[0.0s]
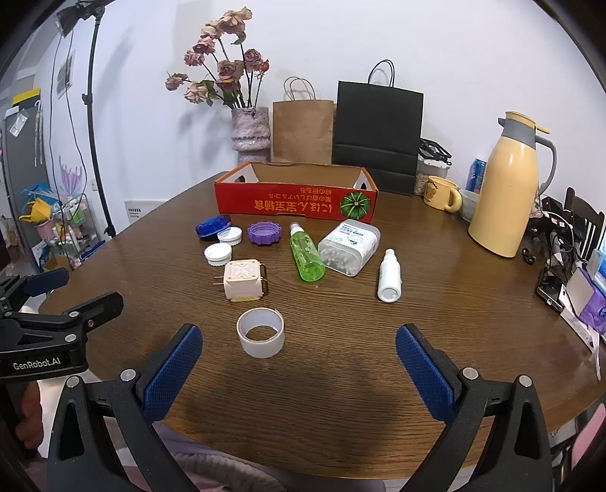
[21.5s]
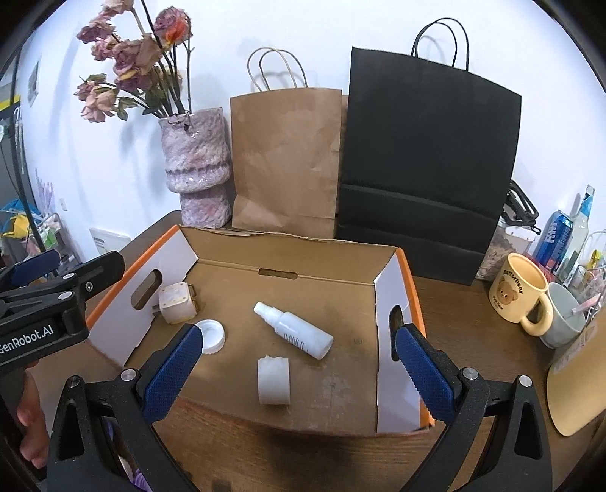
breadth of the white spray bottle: 28 mm
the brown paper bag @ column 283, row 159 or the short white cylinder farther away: the brown paper bag
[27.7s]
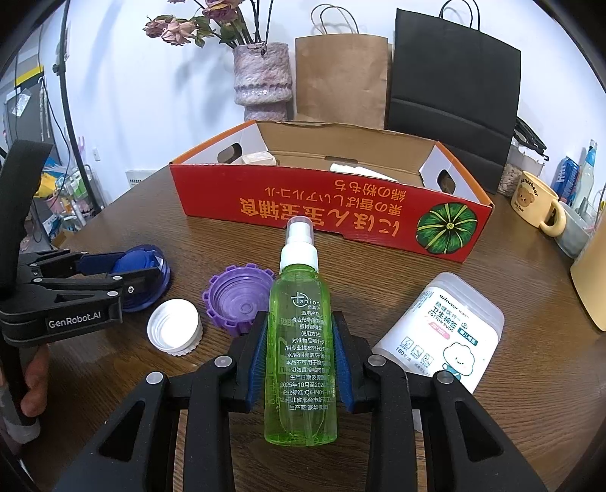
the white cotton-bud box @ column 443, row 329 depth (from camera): 101 mm
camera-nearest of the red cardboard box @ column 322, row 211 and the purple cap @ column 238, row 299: the purple cap
